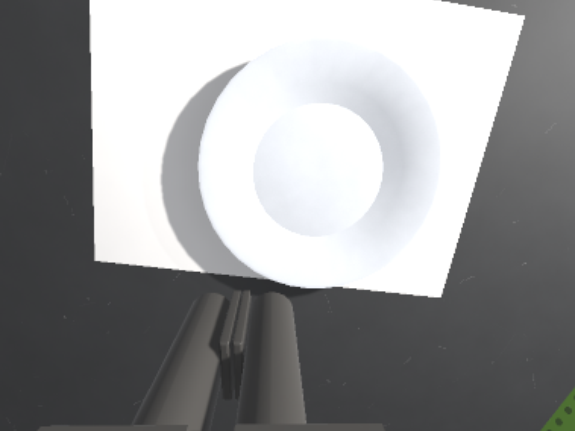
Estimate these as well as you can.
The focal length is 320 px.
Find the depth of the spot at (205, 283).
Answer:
Maybe 0.295 meters.
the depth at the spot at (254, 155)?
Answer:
Its depth is about 0.272 meters.
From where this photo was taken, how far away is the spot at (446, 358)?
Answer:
Its depth is about 0.334 meters.
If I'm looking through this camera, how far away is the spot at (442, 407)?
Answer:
Close to 0.347 meters.
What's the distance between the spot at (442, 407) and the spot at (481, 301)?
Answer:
Close to 0.130 meters.
